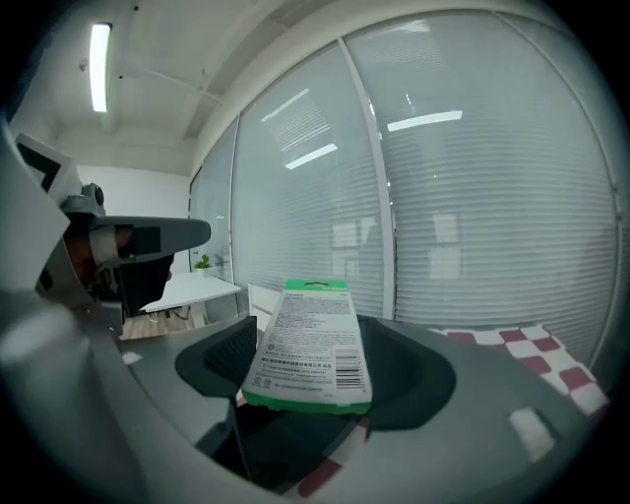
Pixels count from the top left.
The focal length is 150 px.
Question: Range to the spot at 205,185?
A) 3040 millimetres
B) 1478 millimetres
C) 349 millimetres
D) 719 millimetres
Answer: B) 1478 millimetres

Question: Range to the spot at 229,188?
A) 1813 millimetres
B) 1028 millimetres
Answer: B) 1028 millimetres

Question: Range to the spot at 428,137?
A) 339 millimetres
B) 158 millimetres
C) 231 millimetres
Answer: A) 339 millimetres

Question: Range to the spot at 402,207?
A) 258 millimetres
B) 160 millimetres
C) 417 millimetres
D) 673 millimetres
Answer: C) 417 millimetres

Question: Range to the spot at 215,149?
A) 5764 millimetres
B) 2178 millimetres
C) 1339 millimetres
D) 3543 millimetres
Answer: C) 1339 millimetres

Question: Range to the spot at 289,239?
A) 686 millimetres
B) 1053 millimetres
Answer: A) 686 millimetres

